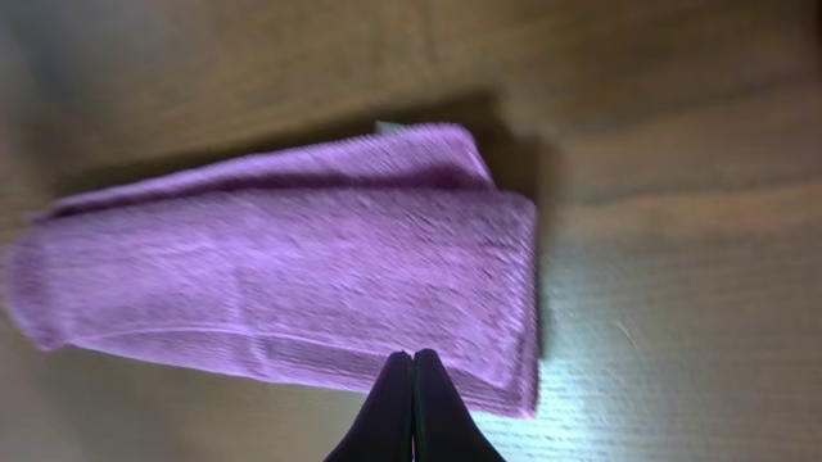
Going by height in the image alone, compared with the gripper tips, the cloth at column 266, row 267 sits higher.
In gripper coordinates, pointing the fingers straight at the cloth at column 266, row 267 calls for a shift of 2.7 inches to the left and 1.1 inches down.
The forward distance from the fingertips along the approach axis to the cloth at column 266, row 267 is 4.0 inches.
